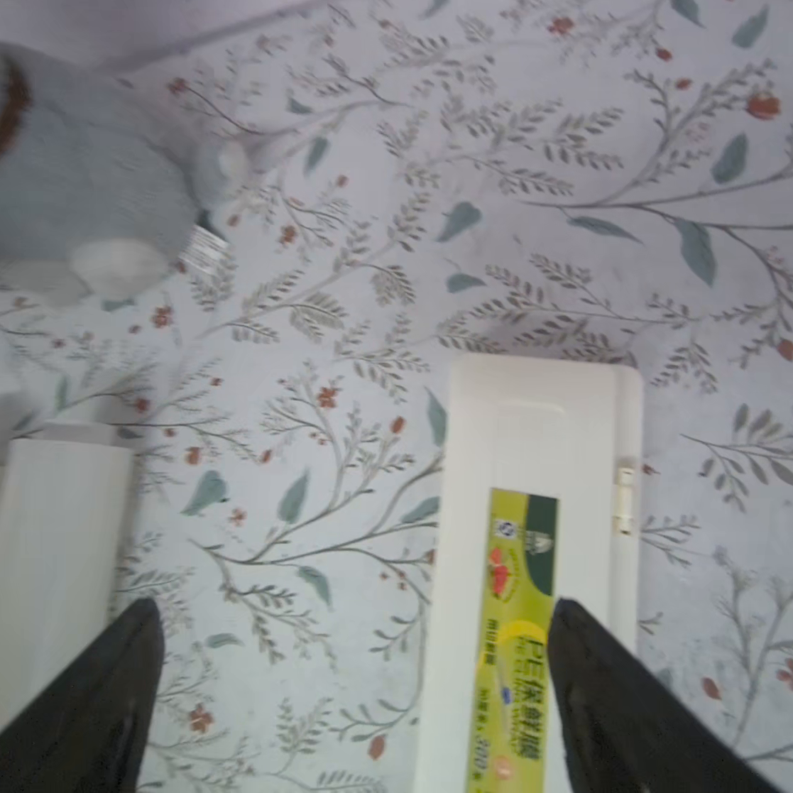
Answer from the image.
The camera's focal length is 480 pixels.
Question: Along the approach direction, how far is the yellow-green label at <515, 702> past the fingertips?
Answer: 2.3 in or so.

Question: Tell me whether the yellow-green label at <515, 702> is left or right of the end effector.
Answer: Right, I think.

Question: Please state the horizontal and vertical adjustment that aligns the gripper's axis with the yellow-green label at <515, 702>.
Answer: Move the gripper 2.6 in to the right and 4.9 in down.

